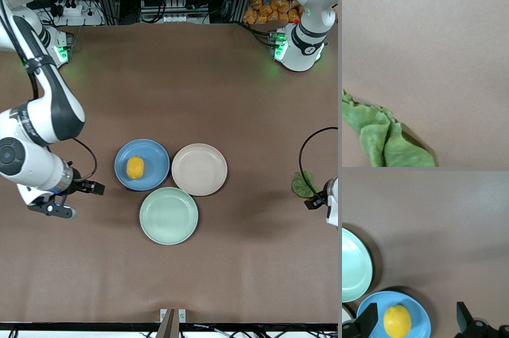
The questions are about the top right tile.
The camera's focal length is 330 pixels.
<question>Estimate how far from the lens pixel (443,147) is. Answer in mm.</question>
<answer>Close to 323 millimetres.</answer>
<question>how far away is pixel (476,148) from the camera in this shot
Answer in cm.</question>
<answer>31.7 centimetres.</answer>
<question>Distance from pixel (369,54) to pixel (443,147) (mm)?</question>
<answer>Estimated: 117 millimetres.</answer>
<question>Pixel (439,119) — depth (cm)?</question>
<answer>Depth: 32.0 centimetres.</answer>
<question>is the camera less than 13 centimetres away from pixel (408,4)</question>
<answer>nope</answer>
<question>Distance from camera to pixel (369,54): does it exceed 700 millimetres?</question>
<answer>nope</answer>
